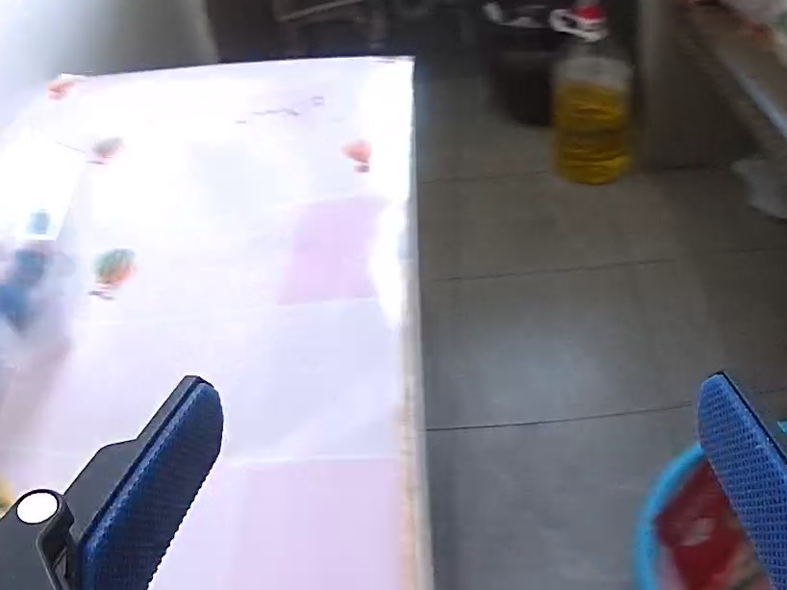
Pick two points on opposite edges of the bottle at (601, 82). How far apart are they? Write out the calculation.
Actual span ≈ 14.8 cm
Opposite edges: (553, 84), (631, 82)
Span in the image = √((631 − 553)² + (84 − 82)²) = 78 px
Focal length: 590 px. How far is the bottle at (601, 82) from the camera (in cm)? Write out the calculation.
Distance = focal length × actual span ÷ span in the image = 590 × 14.8 ÷ 78 = 111.9 cm
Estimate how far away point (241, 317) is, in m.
0.318
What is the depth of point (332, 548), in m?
0.208
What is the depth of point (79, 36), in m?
0.810
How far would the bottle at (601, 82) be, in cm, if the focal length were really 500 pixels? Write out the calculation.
Distance = focal length × actual span ÷ span in the image = 500 × 14.8 ÷ 78 = 94.9 cm
